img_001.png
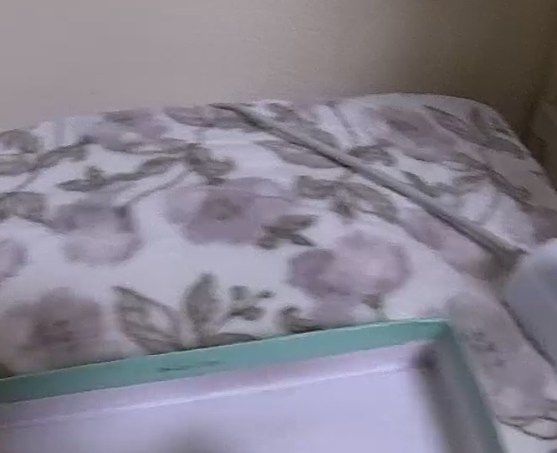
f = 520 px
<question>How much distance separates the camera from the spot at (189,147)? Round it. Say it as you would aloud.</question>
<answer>thirty-five centimetres</answer>
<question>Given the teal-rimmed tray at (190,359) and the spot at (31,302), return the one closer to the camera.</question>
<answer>the teal-rimmed tray at (190,359)</answer>
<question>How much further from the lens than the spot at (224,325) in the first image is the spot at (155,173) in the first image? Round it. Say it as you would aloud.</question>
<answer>eight centimetres</answer>
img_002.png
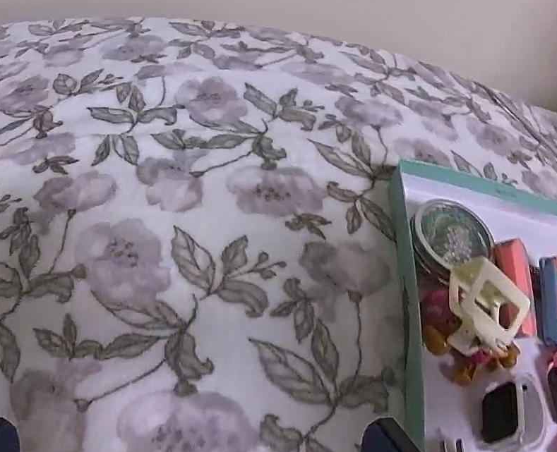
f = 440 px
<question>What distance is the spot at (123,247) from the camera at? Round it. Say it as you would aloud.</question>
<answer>twenty-nine centimetres</answer>
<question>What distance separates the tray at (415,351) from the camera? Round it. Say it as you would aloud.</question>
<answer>twenty-five centimetres</answer>
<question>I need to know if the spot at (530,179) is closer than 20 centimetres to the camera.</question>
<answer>no</answer>
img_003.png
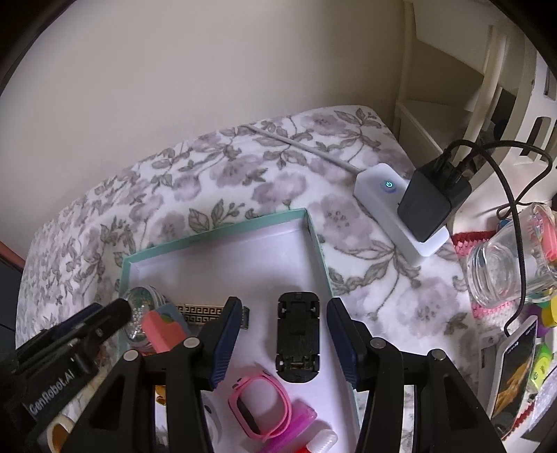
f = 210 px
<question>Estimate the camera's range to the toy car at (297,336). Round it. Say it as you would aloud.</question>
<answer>sixteen centimetres</answer>
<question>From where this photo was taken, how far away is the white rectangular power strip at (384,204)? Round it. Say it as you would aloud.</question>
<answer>nineteen centimetres</answer>
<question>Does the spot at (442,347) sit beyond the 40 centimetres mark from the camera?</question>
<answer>no</answer>
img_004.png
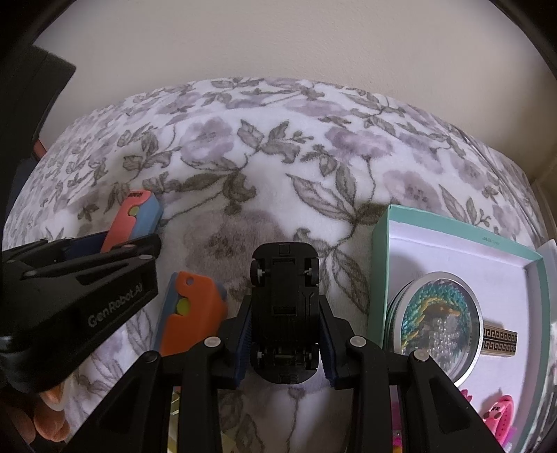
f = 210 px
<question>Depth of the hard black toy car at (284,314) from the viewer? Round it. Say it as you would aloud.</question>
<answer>ten centimetres</answer>
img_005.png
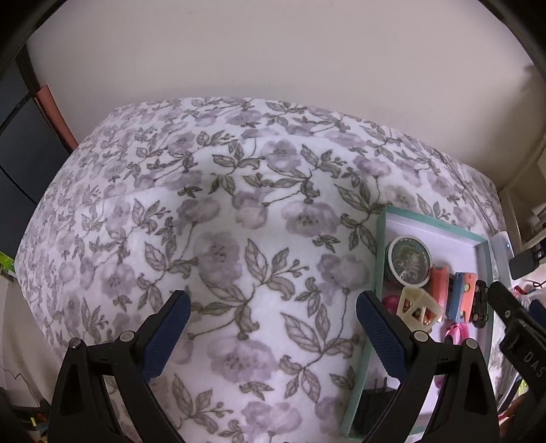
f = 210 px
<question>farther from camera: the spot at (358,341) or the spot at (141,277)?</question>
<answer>the spot at (141,277)</answer>
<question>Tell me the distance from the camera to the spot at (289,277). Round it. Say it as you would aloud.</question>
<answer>twenty-four centimetres</answer>
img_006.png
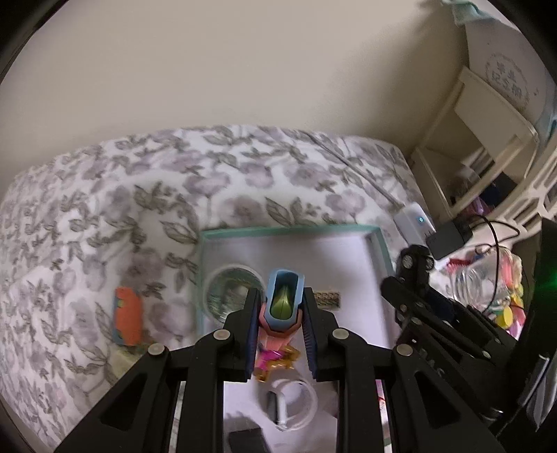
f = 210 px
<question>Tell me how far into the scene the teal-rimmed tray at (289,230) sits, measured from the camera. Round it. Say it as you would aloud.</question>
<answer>twenty-five centimetres</answer>
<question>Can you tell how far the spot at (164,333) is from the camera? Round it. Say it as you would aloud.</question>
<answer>twenty-one centimetres</answer>
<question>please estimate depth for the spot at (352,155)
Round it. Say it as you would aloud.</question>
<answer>thirty-eight centimetres</answer>
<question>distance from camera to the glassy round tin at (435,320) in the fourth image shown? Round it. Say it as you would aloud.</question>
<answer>nine centimetres</answer>
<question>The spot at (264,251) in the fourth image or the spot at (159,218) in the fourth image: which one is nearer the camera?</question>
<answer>the spot at (264,251) in the fourth image</answer>
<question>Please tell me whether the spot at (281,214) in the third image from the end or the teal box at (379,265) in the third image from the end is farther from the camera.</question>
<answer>the spot at (281,214) in the third image from the end</answer>
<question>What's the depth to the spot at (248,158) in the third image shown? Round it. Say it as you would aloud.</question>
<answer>twenty-nine centimetres</answer>
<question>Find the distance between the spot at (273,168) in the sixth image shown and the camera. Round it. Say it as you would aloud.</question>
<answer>thirty-three centimetres</answer>
